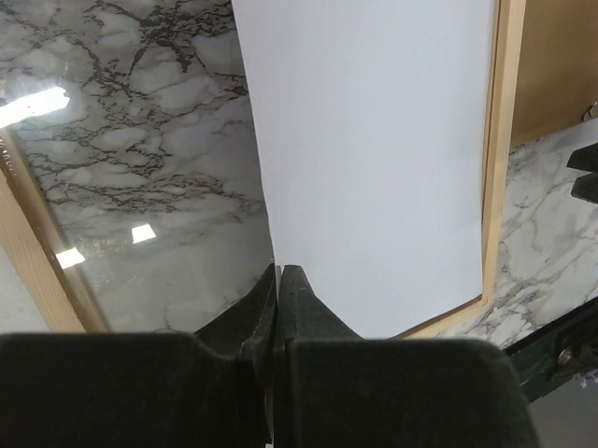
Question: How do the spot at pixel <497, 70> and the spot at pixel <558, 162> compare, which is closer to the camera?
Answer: the spot at pixel <497, 70>

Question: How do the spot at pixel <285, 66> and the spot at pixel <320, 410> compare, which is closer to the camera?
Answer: the spot at pixel <320, 410>

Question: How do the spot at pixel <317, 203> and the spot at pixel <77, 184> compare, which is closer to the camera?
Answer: the spot at pixel <77, 184>

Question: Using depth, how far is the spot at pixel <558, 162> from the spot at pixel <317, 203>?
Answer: ~26.8 cm

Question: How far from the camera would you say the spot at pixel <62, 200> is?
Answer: ~19.2 cm

